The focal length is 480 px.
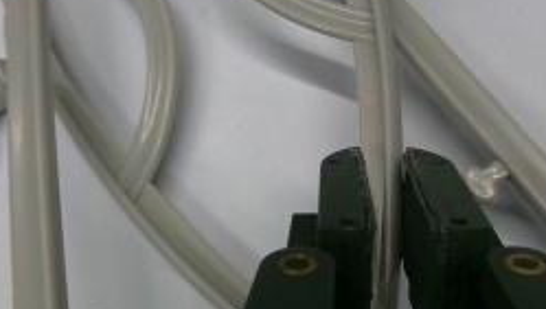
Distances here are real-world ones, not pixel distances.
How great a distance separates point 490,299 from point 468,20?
103mm

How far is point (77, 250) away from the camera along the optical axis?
14.5 cm

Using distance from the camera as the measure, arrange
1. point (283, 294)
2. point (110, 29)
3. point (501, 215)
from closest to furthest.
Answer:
1. point (283, 294)
2. point (501, 215)
3. point (110, 29)

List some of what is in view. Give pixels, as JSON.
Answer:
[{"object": "gripped hanger bar", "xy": [378, 95]}]

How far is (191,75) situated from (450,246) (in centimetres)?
10.9

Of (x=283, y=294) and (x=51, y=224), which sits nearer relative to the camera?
(x=283, y=294)

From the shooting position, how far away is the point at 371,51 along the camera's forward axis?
0.106 metres

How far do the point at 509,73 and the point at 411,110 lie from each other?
36 millimetres

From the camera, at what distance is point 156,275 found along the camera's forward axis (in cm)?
12.4

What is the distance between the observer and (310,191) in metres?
0.132

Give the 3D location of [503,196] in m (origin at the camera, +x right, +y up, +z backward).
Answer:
(0.050, -0.009, -0.097)

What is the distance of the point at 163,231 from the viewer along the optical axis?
0.122 meters

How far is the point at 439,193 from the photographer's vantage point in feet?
0.256

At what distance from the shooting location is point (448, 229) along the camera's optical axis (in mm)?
68

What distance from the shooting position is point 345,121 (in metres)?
0.137

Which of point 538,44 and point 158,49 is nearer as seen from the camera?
point 538,44

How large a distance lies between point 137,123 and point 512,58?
0.112 m

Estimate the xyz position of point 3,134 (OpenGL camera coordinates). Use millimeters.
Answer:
(-83, 6, -162)
